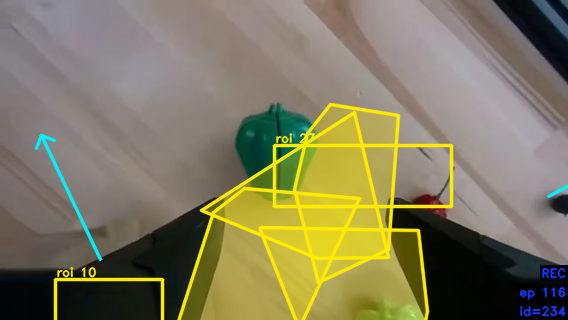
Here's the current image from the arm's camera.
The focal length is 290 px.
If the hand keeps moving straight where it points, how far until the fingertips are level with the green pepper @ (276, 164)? 0.056 m forward.
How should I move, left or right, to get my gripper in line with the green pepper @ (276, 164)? For the green pepper @ (276, 164), it's left.
